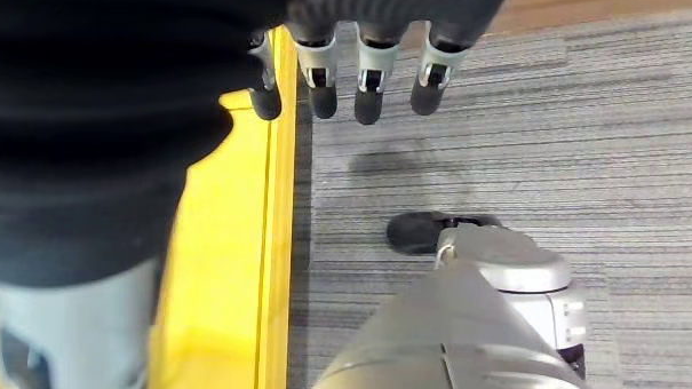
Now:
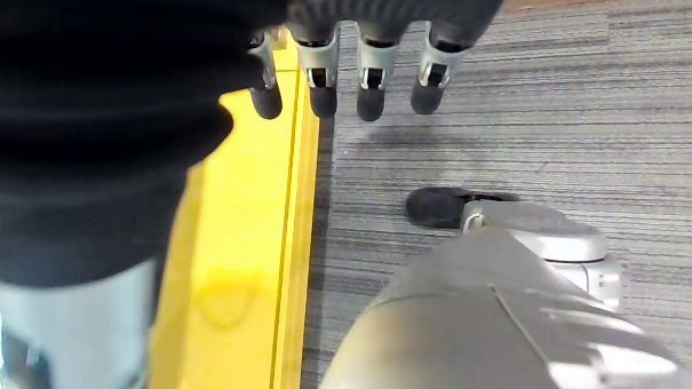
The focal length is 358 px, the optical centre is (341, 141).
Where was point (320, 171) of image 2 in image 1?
[300, 203]
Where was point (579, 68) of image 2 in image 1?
[542, 89]
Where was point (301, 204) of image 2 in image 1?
[279, 242]
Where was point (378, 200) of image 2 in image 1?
[359, 229]
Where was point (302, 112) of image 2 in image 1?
[276, 150]
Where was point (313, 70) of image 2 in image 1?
on the gripper
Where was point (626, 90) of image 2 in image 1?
[587, 109]
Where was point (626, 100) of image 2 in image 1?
[588, 118]
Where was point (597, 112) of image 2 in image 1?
[562, 131]
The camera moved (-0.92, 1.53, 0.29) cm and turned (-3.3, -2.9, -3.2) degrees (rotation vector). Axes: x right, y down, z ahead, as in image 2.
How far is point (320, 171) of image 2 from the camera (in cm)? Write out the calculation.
Same point in image 1: (300, 203)
Lens distortion: small
Without the rotation = (300, 203) rotated by (3.3, 2.9, 3.2) degrees = (316, 180)
Parallax in y = 180 - 171 = 9 px, too small to triangulate
Depth by eye: about 64.8 cm
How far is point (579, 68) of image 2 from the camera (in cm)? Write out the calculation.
Same point in image 1: (542, 89)
Lens distortion: small
Without the rotation = (542, 89) rotated by (3.3, 2.9, 3.2) degrees = (572, 78)
Parallax in y = 78 - 68 = 10 px
Pixels from centre = 78 - 141 = -63 px
Depth = (focal length * move down - pixels from centre * move ahead) / parallax = (358 * 1.53 - (-63) * 0.29) / 10 = (547.74 - (-18.27)) / 10 = 566.01 / 10 = 56.6 cm
